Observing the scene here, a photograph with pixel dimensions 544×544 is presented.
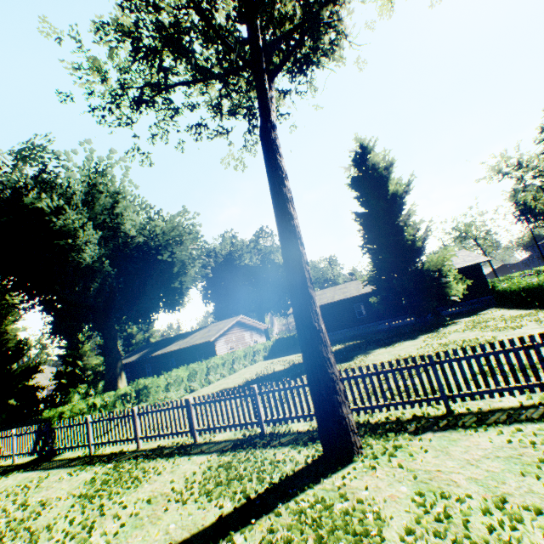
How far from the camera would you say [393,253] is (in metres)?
25.7

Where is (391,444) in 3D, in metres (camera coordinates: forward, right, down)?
(5.72, 2.51, 3.62)

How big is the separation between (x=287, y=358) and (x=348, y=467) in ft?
72.4

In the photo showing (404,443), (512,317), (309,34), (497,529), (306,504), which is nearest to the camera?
(497,529)

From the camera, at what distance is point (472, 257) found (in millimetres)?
28453

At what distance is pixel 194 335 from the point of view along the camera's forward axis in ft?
116

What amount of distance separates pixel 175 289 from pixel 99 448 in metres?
21.2

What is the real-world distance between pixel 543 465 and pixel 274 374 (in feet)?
51.8

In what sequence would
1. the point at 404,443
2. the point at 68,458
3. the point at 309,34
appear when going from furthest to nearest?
the point at 309,34, the point at 68,458, the point at 404,443

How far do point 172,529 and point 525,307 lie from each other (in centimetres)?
2645

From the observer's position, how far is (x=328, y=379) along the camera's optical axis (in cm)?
580

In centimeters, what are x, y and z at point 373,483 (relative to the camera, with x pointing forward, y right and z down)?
(460, 172, 357)

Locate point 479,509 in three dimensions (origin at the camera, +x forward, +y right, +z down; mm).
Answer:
(3539, 2704, 3091)

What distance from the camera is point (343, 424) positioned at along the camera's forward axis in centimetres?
558

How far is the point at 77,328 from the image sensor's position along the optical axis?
3375 cm

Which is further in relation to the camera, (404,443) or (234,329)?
(234,329)

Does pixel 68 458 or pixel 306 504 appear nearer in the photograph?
pixel 306 504

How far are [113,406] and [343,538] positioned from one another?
14.3 metres

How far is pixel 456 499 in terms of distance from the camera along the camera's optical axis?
3.77 meters

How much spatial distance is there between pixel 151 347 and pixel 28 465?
1193 inches

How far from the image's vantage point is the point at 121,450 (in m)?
9.68

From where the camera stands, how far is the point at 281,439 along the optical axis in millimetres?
7414

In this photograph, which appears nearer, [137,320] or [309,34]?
[309,34]
